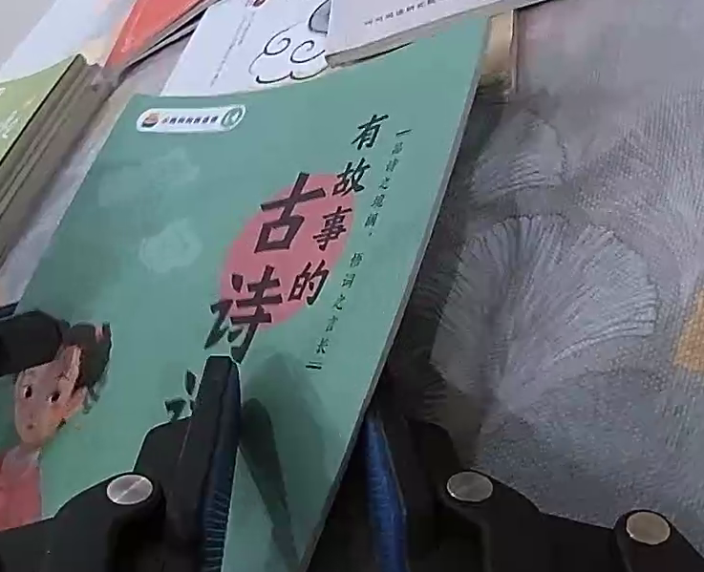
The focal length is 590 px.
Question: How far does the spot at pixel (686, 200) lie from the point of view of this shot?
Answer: 10.7 cm.

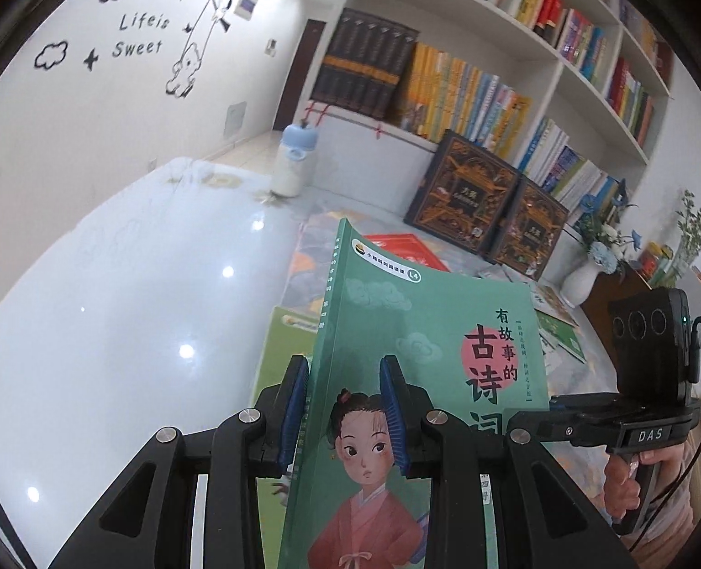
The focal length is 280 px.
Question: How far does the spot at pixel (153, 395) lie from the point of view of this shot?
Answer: 16.7 cm.

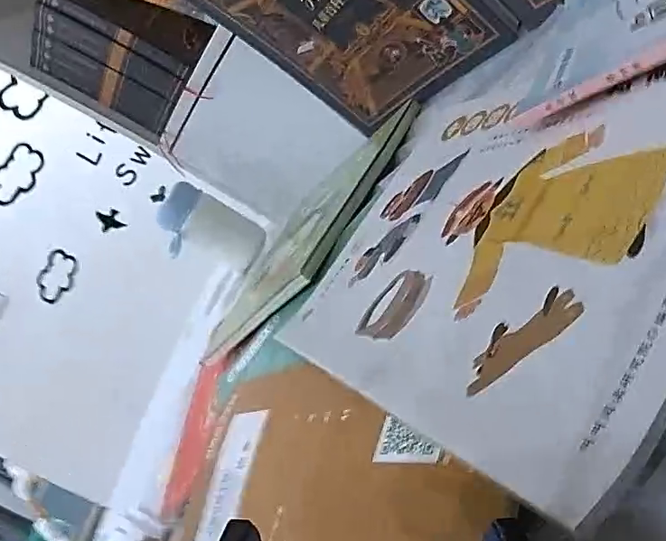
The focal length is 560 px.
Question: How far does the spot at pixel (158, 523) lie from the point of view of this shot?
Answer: 37.3 cm.

